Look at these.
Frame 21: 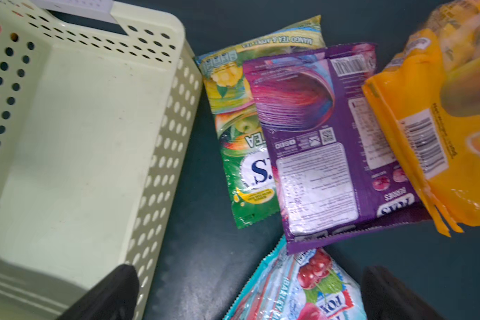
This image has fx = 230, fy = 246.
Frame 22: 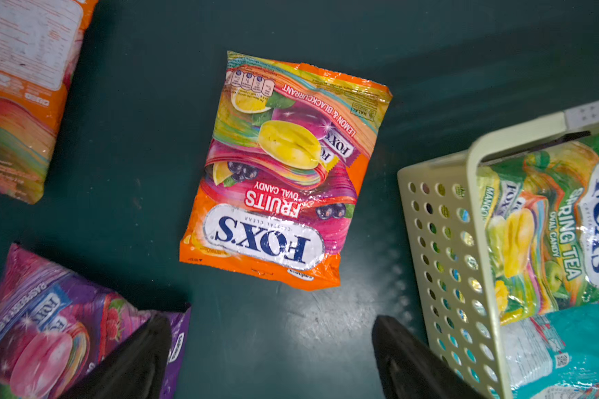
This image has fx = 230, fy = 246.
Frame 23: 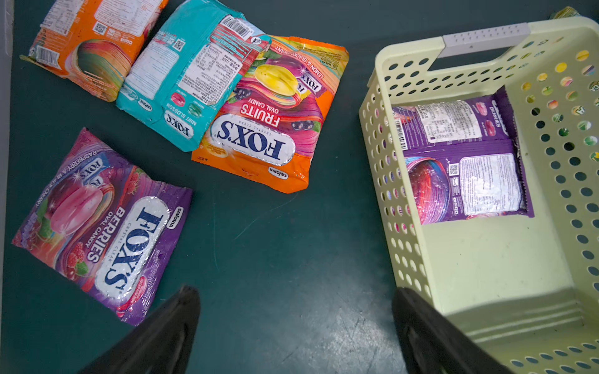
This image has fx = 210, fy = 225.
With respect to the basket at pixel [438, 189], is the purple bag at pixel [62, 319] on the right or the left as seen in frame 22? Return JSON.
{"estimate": "left"}
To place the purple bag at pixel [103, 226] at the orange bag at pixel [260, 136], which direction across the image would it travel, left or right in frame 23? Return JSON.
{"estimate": "right"}
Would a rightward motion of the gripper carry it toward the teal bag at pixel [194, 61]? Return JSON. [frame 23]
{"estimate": false}
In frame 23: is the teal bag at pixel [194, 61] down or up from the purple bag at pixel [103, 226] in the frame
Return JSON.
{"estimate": "up"}
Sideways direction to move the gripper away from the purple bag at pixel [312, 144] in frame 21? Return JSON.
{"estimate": "left"}
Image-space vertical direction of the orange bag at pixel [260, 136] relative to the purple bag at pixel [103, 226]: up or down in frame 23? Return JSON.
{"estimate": "up"}
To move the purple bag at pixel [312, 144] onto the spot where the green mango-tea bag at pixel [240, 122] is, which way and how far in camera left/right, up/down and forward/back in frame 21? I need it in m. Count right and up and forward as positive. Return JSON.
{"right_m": -0.066, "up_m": 0.021, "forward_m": 0.025}
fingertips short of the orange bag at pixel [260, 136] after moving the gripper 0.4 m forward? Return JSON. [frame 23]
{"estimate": false}
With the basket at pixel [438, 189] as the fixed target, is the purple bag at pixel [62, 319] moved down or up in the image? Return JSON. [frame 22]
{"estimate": "up"}
